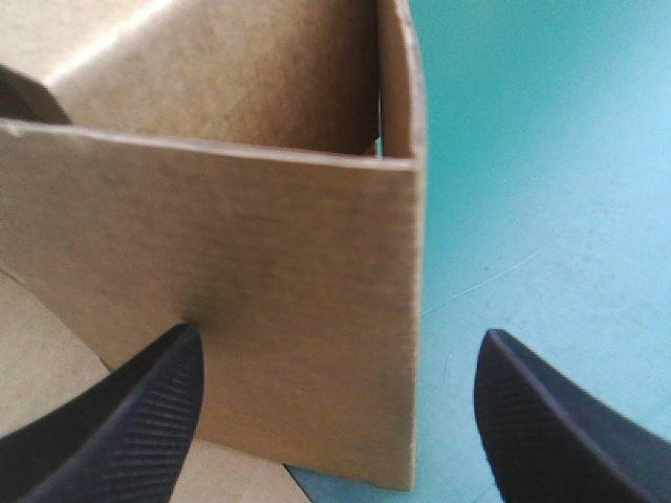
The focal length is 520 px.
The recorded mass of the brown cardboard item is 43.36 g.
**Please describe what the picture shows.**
A close view shows an open brown cardboard structure resting on a blue-green surface, with two dark, blurred gripper fingers at the lower edge.

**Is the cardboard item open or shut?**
Open

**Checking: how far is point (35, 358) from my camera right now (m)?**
0.269

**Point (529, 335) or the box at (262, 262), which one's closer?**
box at (262, 262)

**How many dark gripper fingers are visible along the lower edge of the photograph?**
Two

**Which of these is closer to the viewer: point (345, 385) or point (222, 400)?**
point (345, 385)

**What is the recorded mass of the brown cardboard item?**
43.36 g

